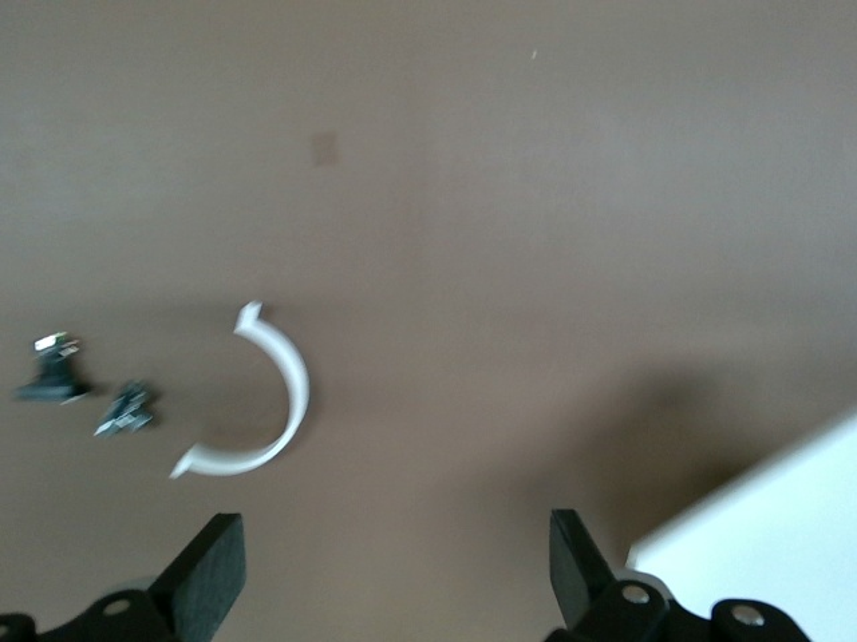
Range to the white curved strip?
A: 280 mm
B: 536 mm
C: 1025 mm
B: 536 mm
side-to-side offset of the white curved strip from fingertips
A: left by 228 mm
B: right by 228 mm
A: left by 228 mm
